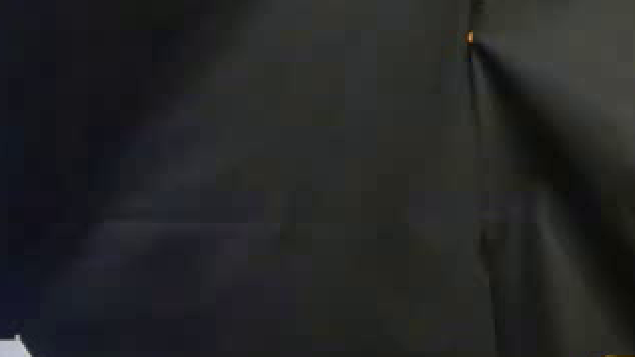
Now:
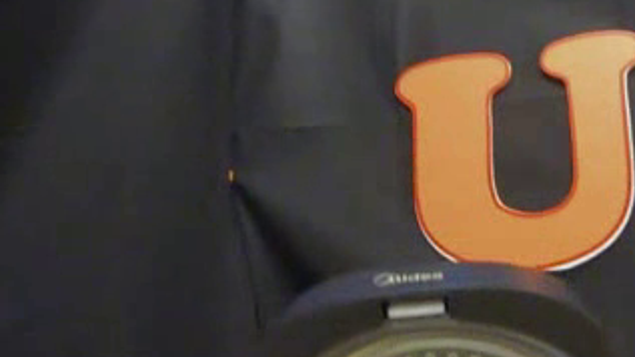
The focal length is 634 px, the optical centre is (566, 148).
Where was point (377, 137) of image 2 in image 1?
[622, 10]
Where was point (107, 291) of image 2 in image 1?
[341, 134]
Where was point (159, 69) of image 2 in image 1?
out of view
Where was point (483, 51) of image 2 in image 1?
out of view
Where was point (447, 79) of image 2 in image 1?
out of view
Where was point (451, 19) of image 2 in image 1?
out of view
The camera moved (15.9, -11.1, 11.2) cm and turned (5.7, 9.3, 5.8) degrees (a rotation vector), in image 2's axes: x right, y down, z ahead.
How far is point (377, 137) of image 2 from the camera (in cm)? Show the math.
Same point in image 1: (622, 10)
Lens distortion: too large to triangulate
Depth ≈ 78.7 cm
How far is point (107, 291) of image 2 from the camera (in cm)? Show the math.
Same point in image 1: (341, 134)
Lens distortion: too large to triangulate
Depth ≈ 62.7 cm
